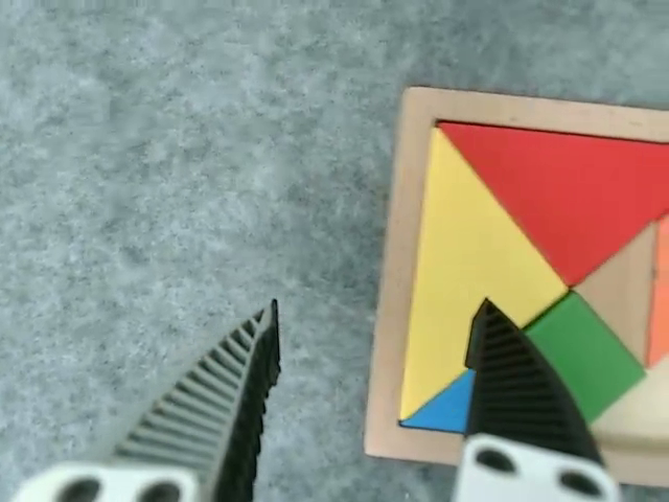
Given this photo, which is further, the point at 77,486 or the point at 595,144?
the point at 595,144

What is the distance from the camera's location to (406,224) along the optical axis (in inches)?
5.73

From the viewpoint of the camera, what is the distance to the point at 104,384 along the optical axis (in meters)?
0.16

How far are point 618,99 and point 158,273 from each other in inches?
6.13

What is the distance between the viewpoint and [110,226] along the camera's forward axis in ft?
0.51

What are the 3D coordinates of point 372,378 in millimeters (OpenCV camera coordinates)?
(13, 39, 149)

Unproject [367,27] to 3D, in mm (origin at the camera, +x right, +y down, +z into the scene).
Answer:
(11, -72, 150)

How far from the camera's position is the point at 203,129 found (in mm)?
154

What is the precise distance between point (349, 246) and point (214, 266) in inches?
1.75

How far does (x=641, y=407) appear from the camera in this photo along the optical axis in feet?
0.48

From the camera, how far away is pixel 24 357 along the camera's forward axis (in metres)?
0.16

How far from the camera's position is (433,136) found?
146 mm

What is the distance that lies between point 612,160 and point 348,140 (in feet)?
0.26

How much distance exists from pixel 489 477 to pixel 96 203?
0.461 feet

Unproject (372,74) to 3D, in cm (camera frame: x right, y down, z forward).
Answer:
(1.3, -5.7, 15.0)

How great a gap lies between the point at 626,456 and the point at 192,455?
139 mm

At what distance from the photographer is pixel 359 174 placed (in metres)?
0.15

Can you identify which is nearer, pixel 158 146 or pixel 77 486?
pixel 77 486

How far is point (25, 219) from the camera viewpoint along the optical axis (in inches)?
6.16

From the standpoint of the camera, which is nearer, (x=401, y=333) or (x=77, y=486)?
(x=77, y=486)

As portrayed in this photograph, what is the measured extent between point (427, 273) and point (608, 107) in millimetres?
75
